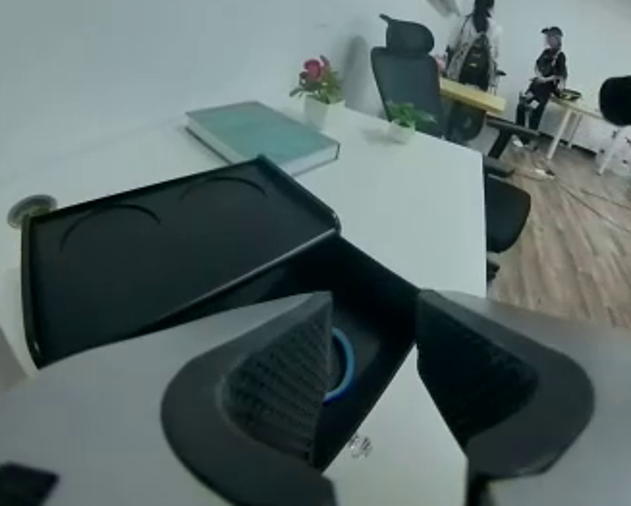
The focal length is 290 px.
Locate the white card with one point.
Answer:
[386,495]

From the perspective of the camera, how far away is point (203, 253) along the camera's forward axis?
0.228 m

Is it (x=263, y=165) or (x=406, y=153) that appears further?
(x=406, y=153)

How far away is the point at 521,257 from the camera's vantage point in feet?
4.949

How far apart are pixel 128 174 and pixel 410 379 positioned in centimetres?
42.6

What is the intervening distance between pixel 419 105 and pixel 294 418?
4.028 ft

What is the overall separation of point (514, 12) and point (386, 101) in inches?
158.27

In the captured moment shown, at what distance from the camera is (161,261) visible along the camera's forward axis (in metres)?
0.215

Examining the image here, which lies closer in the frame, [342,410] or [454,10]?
[342,410]

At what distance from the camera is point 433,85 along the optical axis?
109.8 centimetres

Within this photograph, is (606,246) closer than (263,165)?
No

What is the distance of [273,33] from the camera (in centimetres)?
60.0

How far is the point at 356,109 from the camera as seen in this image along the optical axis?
4.518ft

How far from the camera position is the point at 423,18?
175.2 centimetres

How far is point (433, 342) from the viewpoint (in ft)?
0.352

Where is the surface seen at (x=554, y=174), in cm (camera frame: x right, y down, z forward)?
(260.2, -69.2, 245.6)

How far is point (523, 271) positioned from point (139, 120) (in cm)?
180.3

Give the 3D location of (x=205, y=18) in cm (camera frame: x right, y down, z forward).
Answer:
(-23.5, -42.1, 43.0)
